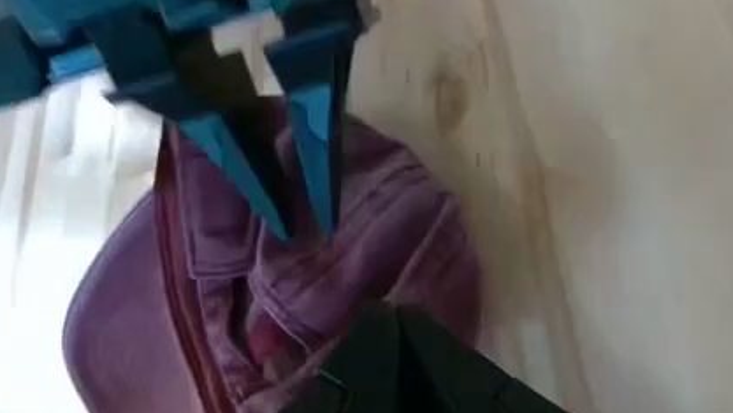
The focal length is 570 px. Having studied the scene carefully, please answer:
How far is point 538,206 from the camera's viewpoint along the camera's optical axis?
0.240 metres

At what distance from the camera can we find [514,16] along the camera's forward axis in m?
0.282

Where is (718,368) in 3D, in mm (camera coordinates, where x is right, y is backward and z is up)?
(118, -189, -54)

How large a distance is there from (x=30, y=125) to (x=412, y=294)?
41.4cm

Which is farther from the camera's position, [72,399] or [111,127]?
[111,127]

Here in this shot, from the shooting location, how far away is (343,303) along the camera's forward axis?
0.230 metres

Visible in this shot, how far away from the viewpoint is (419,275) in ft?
0.740

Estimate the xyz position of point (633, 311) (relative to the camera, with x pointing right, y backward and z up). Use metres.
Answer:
(0.098, -0.208, -0.039)

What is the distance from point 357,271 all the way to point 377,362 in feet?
0.506

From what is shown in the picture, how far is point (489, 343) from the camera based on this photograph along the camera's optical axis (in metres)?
0.229

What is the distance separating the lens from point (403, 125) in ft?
0.952

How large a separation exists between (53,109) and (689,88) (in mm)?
462

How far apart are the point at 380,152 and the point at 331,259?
5.3 centimetres

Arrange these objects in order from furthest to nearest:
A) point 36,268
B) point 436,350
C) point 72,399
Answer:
point 36,268 → point 72,399 → point 436,350

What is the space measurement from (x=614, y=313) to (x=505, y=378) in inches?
6.18

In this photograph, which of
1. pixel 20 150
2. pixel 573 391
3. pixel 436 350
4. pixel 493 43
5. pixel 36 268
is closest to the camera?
pixel 436 350

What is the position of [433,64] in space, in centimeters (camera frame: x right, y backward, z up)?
(3.4, -29.5, 7.2)

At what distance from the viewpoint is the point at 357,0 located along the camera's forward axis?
0.601ft

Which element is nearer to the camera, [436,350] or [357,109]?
[436,350]

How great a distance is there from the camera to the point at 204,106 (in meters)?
0.193

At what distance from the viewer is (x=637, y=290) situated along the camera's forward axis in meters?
0.210

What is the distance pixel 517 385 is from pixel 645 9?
23.1 cm

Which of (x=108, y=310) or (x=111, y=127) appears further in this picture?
(x=111, y=127)
